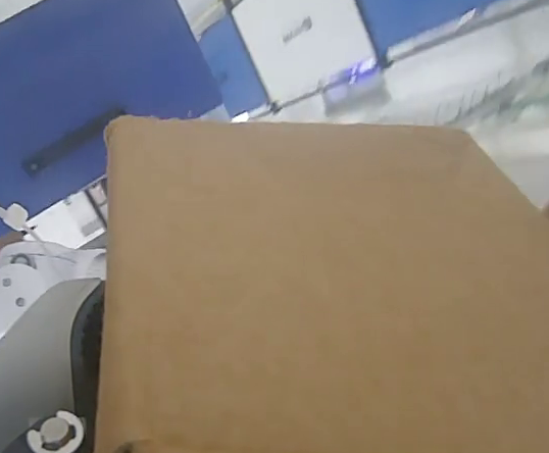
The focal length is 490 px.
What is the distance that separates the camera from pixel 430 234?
0.11 meters

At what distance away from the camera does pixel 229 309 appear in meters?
0.08

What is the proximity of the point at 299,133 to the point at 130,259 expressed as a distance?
64mm

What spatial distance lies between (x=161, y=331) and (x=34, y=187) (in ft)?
1.79

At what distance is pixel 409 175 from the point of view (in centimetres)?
12.6

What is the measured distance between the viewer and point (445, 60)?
5646 millimetres

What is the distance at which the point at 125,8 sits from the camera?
1.951 feet

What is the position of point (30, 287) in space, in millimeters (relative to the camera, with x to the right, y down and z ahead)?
(-177, 40, 336)

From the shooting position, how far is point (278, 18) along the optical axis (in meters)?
4.69

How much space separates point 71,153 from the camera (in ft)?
1.87

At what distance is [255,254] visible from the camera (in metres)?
0.09

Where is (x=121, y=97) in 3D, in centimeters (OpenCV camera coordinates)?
(-17.9, -15.8, 60.3)

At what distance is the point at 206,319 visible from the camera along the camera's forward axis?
77 millimetres

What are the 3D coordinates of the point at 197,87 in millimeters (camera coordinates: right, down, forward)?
(-99, -178, 672)
